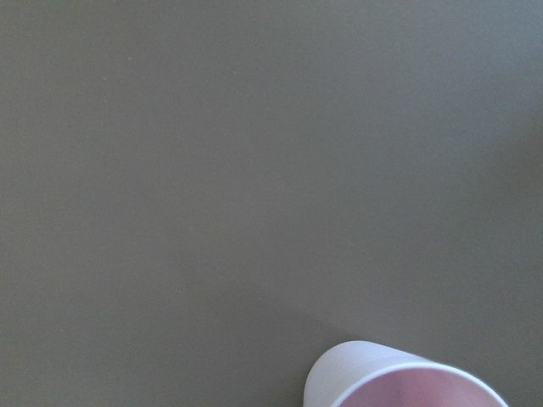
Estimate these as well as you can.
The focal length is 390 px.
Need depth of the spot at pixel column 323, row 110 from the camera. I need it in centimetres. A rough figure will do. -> It's about 23 centimetres away.
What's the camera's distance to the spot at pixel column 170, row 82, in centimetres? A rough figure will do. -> The camera is 22 centimetres from the spot at pixel column 170, row 82.
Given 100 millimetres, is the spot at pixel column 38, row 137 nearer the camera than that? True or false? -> False
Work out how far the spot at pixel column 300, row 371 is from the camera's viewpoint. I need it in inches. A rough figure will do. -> The depth is 8 inches.
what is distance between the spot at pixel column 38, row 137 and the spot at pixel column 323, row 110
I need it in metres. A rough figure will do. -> Best guess: 0.16 metres.
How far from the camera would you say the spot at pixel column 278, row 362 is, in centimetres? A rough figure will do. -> The depth is 21 centimetres.
